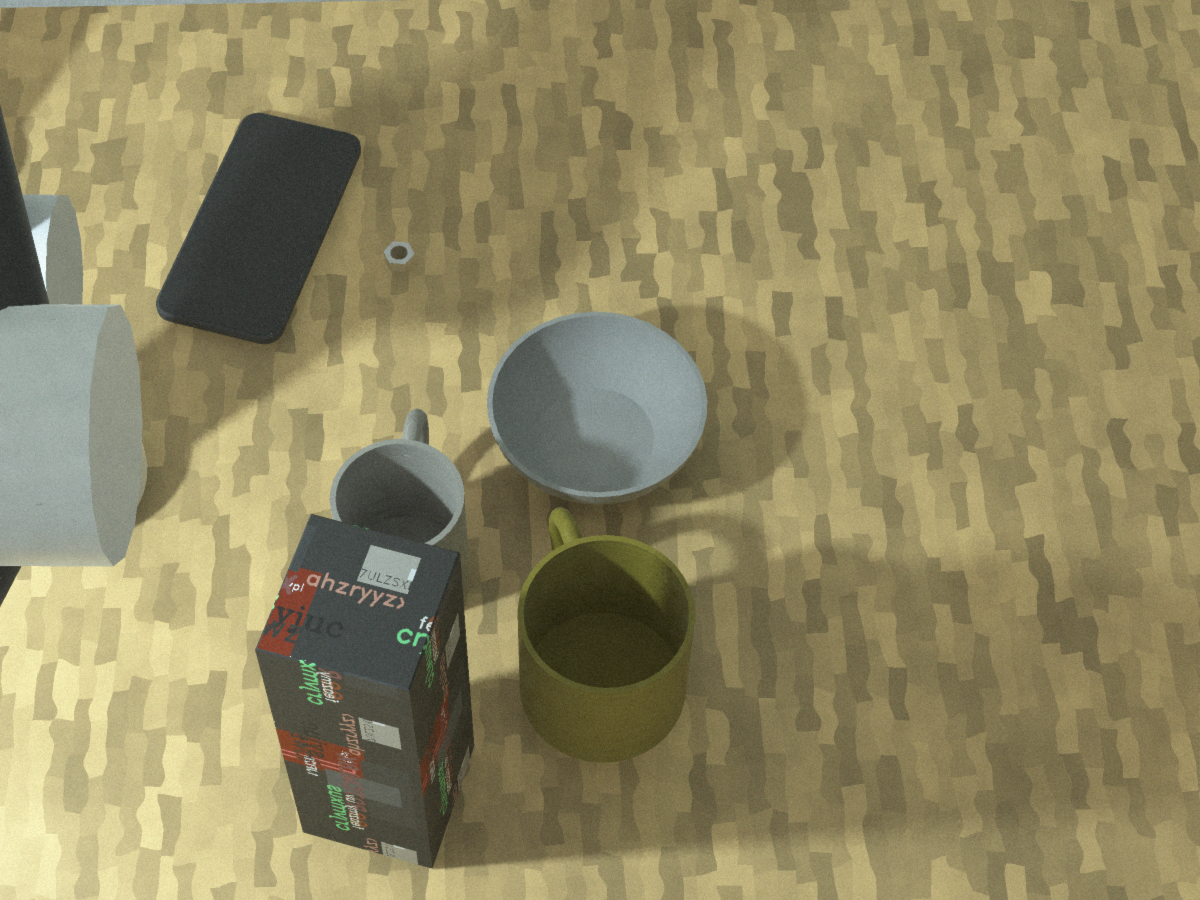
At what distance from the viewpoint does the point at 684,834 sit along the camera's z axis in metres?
1.10

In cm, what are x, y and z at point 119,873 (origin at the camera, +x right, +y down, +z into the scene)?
(-24.2, 21.3, 108.6)

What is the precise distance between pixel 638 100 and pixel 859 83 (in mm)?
141

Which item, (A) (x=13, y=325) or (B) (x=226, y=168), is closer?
(A) (x=13, y=325)

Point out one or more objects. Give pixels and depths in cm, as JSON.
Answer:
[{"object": "mug", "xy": [603, 641], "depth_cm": 115.5}, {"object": "nut", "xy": [397, 250], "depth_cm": 128.8}]

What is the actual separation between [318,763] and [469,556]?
0.669ft

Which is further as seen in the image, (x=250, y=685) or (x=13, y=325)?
(x=250, y=685)

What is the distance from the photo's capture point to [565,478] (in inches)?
47.51

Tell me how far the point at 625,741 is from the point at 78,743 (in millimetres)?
285

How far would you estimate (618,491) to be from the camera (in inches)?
45.70

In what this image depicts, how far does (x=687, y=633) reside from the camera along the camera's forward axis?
3.506ft

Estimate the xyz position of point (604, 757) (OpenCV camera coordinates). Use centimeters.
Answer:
(0.2, 15.9, 111.7)

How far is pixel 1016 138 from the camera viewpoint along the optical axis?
1.35 m

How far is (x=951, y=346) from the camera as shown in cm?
126.4

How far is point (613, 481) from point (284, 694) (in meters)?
0.31

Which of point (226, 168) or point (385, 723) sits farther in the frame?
point (226, 168)

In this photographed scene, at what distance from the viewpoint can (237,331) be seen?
1.25 metres

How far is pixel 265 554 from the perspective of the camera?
1.18 m
